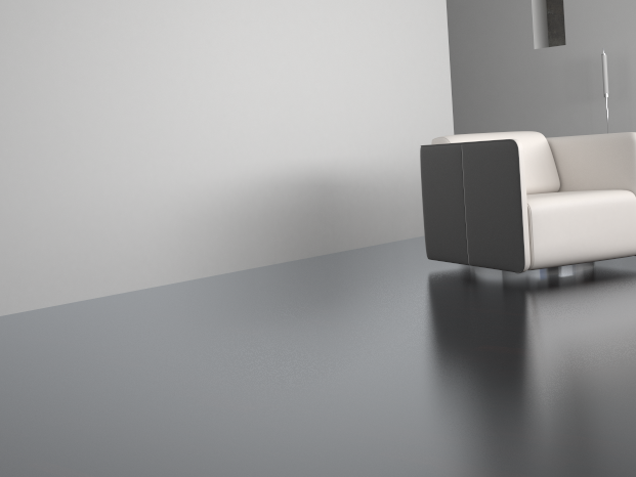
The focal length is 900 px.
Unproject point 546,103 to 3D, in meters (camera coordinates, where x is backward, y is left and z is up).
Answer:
(-7.92, -2.04, 1.20)

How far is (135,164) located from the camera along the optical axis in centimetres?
473

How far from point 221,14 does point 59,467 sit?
11.8 ft

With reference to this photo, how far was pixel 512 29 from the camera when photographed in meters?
8.06

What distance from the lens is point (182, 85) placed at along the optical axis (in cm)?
495

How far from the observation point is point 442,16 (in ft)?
22.4

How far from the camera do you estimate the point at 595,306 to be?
340 centimetres

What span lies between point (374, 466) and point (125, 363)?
1.36 meters

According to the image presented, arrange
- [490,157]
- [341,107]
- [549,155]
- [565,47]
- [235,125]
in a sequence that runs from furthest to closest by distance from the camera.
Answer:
[565,47] > [341,107] > [235,125] > [549,155] > [490,157]

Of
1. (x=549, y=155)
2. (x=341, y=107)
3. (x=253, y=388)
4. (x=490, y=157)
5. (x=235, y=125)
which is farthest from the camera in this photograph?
(x=341, y=107)

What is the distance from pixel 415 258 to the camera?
532 centimetres

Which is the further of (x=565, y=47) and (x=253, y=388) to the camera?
(x=565, y=47)

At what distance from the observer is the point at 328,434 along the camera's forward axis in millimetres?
2090

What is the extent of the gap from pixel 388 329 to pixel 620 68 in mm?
5077

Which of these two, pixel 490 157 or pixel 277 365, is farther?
pixel 490 157

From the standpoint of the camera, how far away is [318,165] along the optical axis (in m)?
5.78

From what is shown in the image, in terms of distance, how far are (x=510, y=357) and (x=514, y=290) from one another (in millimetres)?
1266

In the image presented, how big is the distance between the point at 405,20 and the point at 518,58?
6.50 ft

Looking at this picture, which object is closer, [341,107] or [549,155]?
[549,155]

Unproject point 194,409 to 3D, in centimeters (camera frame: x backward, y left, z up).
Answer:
(-238, 32, -44)

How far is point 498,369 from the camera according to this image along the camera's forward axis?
2.57 meters

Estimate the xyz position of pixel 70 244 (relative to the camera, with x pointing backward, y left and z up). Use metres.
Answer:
(-4.45, 1.20, -0.02)

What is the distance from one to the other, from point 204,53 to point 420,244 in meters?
2.01
